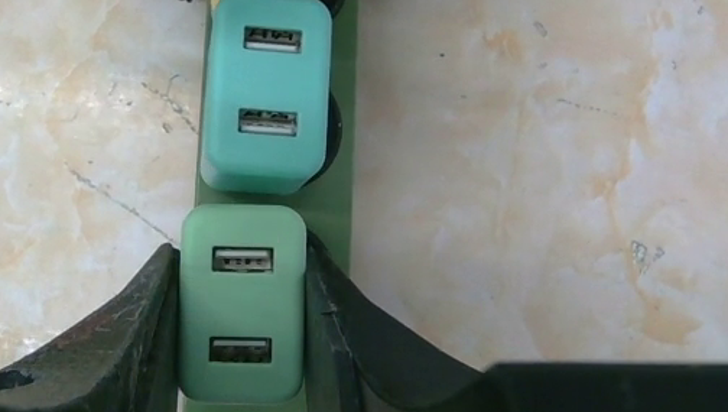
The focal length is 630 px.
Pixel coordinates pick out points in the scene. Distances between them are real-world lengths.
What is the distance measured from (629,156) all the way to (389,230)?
0.089 metres

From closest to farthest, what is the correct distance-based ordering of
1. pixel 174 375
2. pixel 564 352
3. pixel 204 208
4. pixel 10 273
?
1. pixel 174 375
2. pixel 204 208
3. pixel 10 273
4. pixel 564 352

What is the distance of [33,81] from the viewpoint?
0.675ft

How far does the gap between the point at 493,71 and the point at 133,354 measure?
0.588ft

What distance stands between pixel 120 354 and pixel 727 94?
236 mm

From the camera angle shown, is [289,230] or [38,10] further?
[38,10]

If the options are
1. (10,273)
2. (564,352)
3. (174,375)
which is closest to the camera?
(174,375)

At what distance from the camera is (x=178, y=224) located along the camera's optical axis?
21.4 centimetres

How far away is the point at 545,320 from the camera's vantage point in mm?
233

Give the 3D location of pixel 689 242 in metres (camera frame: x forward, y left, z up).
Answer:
(0.240, -0.113, -0.012)

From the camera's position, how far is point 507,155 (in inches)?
9.08

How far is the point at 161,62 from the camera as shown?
21.2 cm

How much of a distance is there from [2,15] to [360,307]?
183 mm

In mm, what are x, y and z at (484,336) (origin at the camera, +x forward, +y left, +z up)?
(230, -41, -45)

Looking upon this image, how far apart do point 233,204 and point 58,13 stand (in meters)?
0.137

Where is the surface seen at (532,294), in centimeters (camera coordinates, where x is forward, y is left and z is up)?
(23.2, -5.8, -3.1)

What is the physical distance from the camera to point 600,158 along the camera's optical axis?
0.773 ft

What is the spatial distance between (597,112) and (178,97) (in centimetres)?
14.9

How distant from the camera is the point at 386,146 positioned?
0.224 meters

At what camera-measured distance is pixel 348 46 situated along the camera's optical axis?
17.6 centimetres

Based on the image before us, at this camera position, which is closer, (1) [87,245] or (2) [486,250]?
(1) [87,245]

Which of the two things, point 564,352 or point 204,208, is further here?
point 564,352

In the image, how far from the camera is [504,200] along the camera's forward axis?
0.231 meters
